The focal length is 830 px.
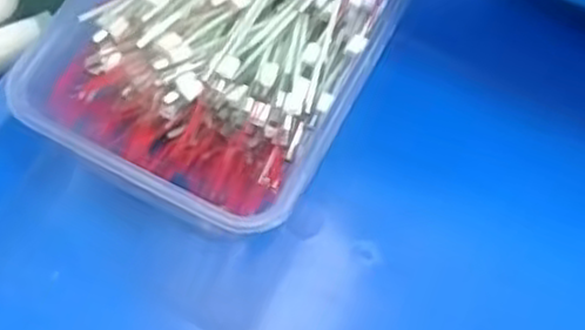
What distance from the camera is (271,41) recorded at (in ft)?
1.103

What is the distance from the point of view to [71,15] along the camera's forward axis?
32.5 cm

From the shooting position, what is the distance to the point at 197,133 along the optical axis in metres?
0.338

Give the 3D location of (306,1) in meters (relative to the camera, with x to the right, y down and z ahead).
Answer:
(0.005, -0.066, 0.341)

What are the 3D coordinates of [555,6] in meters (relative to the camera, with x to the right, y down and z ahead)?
(0.125, -0.077, 0.419)

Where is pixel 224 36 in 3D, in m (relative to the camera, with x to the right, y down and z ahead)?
(-0.028, -0.052, 0.334)

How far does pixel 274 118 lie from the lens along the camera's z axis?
31.5 centimetres

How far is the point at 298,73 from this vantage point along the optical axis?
0.329 m

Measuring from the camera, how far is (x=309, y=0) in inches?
13.43

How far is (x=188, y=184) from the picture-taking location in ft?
1.122

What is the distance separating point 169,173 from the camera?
34.0 centimetres

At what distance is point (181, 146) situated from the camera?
338mm
